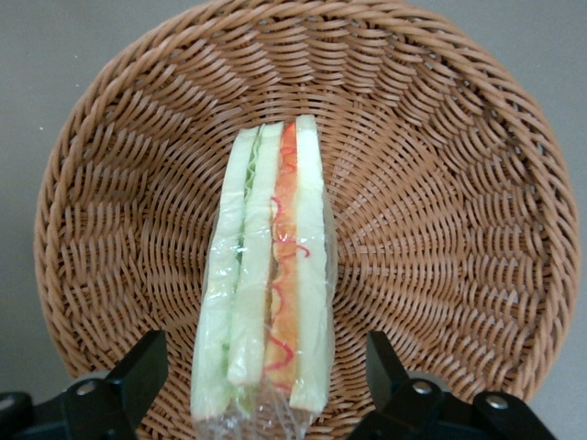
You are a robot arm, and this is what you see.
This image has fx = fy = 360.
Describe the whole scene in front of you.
A round brown woven basket sits on a plain grey surface, seen from above. Inside it lies a sandwich in clear wrapping, with white bread and layers of green and orange filling. Two black gripper fingers reach in from the bottom corners of the view.
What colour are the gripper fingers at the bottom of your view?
Black
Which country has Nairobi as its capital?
Kenya
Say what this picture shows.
A plastic-wrapped sandwich lies in a round woven basket, with your black gripper fingers on either side near the bottom.
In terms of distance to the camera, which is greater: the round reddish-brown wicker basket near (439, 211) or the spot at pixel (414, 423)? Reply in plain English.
The more distant is the round reddish-brown wicker basket near (439, 211).
